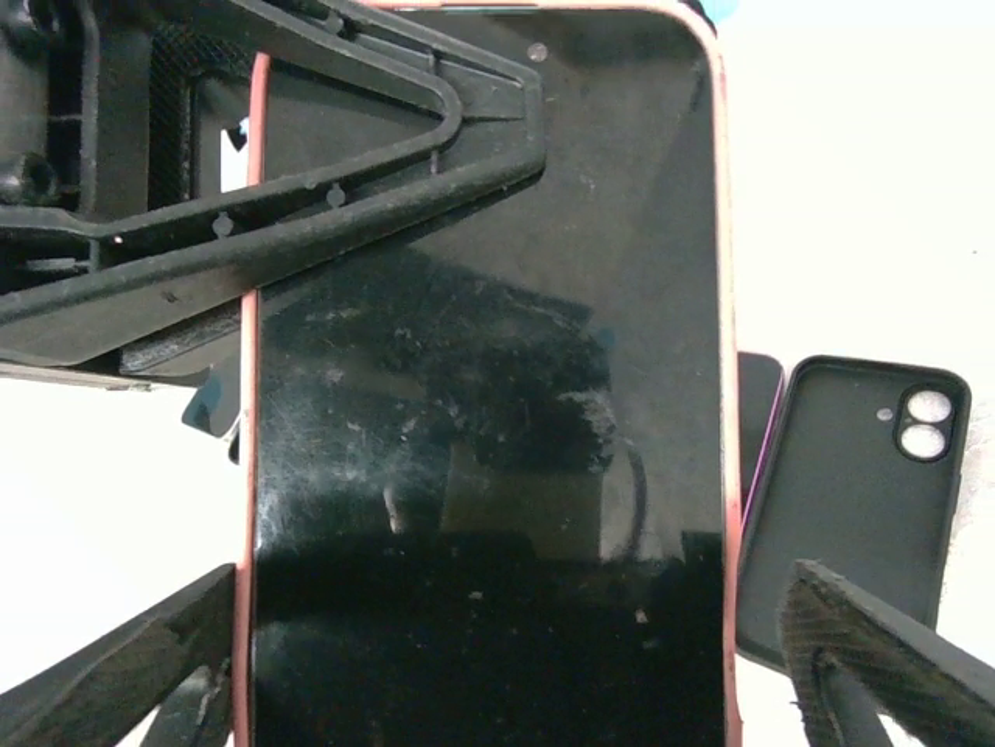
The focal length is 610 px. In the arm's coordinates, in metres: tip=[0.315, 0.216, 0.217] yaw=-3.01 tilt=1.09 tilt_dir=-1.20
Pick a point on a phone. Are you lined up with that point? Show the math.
Phone: at (482, 389)
Where the gripper would land if it went straight down: (516, 596)
Gap right in the picture ≈ 0.004 m
Gap up in the picture ≈ 0.025 m
Picture right, in the arm's axes = (cos(yaw), sin(yaw)) = (cos(-3.01), sin(-3.01)) = (-0.991, -0.131)
Picture up, in the arm's axes = (-sin(yaw), cos(yaw)) = (0.131, -0.991)
Move = gap right * picture right + gap up * picture up = 0.004 * (-0.991, -0.131) + 0.025 * (0.131, -0.991) = (-0.001, -0.025) m
Target = tip + move = (0.315, 0.216) + (-0.001, -0.025) = (0.314, 0.191) m
Distance to move = sqrt((-0.001)^2 + (-0.025)^2) = 0.025 m
Lined up (within 0.02 m)? 0.025 >= 0.02, so no
